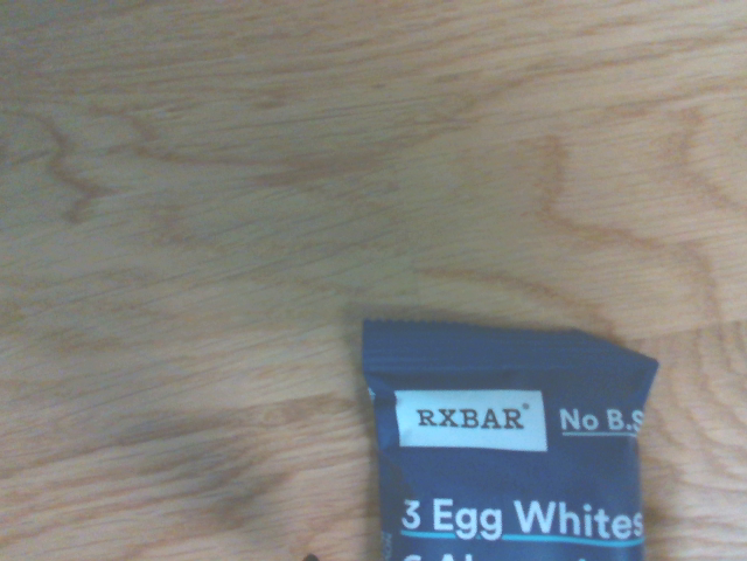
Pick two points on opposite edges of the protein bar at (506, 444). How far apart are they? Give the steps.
True span ≈ 6.3 cm
Edge pixels: (377, 439), (637, 450)
Apparent span = √((637 - 377)² + (450 - 439)²) = 260 px
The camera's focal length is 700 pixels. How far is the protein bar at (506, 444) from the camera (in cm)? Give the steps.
Depth = focal length · true span / apparent span = 700 · 6.3 / 260 = 17.0 cm
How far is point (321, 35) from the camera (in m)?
0.191
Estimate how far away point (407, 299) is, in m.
0.186
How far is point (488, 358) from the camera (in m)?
0.175
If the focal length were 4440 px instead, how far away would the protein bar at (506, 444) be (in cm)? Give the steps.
Depth = focal length · true span / apparent span = 4440 · 6.3 / 260 = 107.6 cm
